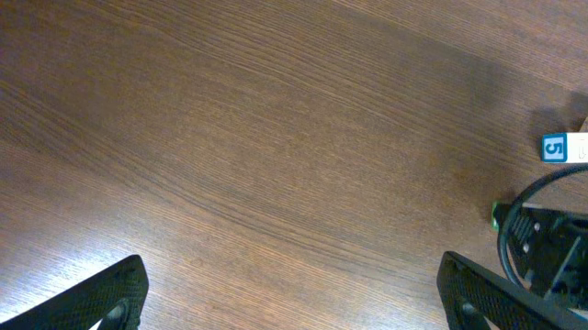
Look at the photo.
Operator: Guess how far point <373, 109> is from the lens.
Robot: 327 mm
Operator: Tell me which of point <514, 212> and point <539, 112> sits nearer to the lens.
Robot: point <514, 212>
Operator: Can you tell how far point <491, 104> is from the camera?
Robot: 326 mm
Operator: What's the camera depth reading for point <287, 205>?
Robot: 327 mm
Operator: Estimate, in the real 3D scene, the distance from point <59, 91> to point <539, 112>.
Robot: 535 mm
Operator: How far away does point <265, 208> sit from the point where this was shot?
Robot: 327 mm
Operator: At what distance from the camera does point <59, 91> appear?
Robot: 332 mm
